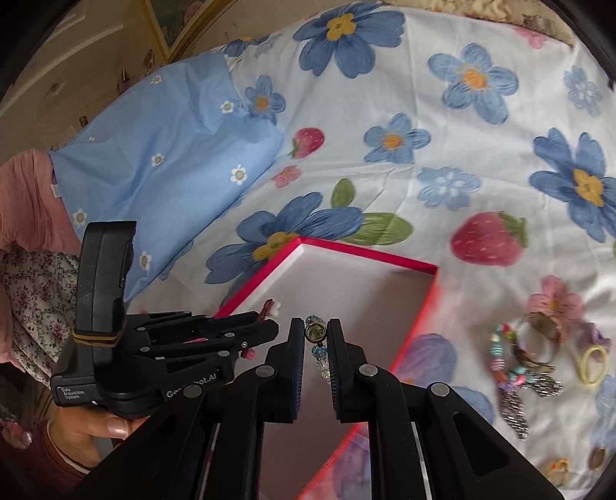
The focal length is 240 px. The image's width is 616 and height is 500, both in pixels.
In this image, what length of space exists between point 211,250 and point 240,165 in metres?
0.24

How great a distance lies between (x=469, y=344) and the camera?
17.6cm

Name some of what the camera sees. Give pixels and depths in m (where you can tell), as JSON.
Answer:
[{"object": "brown ring", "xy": [544, 327]}, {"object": "yellow ring", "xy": [594, 364]}, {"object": "blue pillow", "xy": [161, 146], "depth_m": 0.560}]

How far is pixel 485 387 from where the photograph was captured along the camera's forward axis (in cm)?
13.9

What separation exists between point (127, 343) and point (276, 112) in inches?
26.34

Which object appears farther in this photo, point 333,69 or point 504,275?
point 333,69

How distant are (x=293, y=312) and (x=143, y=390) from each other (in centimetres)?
21.0

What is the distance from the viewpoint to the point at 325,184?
46.4 centimetres

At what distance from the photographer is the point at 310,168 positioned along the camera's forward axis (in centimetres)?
51.8

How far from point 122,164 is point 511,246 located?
2.864ft

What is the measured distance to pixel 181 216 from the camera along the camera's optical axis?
501 millimetres

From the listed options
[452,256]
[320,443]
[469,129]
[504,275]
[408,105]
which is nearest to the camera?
[320,443]

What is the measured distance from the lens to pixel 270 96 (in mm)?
544

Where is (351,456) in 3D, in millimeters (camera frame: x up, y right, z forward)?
(-154, 31, 140)

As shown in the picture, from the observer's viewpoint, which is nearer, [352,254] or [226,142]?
[352,254]

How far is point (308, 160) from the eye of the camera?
544 millimetres

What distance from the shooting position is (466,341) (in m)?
0.18

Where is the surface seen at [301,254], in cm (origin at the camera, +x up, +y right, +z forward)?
(1.4, -1.7, 35.9)
